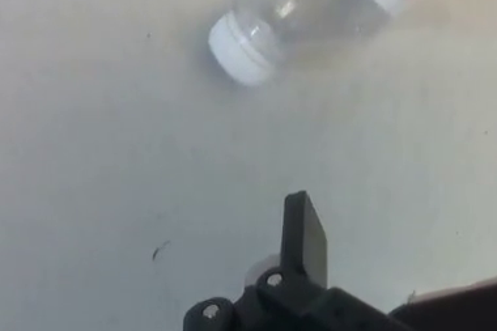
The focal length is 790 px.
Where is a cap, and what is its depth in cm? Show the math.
Location: (241, 59)
Edge pixels: (221, 66), (252, 42)
Span in the image = √((252 − 221)² + (66 − 42)²) = 39 px
True span ≈ 1.8 cm
Distance from the camera = focal length × true span / span in the image = 790 × 1.8 / 39 = 36.5 cm
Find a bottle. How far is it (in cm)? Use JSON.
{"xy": [296, 0], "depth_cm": 32.6}
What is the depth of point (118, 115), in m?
0.409
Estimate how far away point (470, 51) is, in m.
0.394
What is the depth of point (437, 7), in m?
0.379
